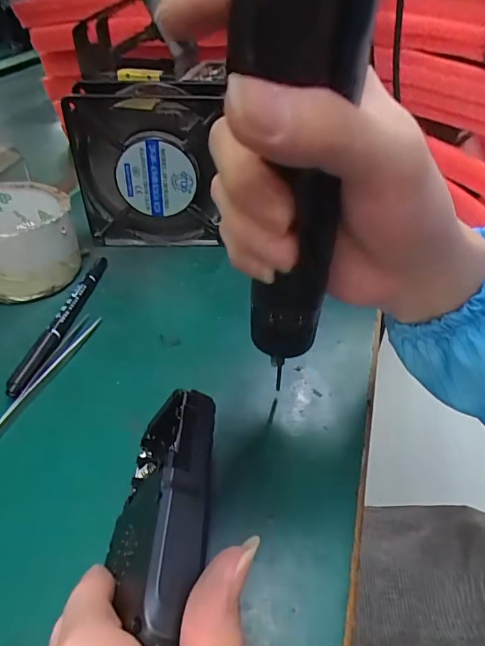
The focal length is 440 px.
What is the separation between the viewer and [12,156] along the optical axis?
374mm

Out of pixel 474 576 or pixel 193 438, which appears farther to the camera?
pixel 474 576

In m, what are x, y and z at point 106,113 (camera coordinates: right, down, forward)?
(-0.095, -0.146, 0.306)

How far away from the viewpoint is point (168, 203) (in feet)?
1.155

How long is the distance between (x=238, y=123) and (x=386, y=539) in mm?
332

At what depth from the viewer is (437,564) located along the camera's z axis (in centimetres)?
31.8

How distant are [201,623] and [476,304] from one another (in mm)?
169

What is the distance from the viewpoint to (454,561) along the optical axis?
32.1cm

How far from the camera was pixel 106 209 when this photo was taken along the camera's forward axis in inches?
14.43

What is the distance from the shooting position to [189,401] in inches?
7.79

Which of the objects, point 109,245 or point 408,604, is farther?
point 109,245

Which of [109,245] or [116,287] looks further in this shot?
[109,245]

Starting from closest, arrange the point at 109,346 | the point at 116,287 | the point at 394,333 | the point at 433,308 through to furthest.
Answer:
the point at 433,308, the point at 394,333, the point at 109,346, the point at 116,287

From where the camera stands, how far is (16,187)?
1.116ft

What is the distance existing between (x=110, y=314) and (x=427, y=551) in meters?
0.294

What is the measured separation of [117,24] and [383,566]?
562 mm

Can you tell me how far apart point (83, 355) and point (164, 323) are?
57 mm

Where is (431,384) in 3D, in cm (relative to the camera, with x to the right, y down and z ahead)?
(10.1, 3.3, 23.4)

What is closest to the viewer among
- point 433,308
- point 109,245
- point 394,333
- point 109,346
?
point 433,308

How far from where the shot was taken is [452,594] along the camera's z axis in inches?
12.16

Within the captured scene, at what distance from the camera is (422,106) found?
17.15 inches

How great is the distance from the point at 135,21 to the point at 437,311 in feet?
1.473

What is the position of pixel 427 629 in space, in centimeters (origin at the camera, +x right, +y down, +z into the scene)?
(12.7, 21.0, 30.0)
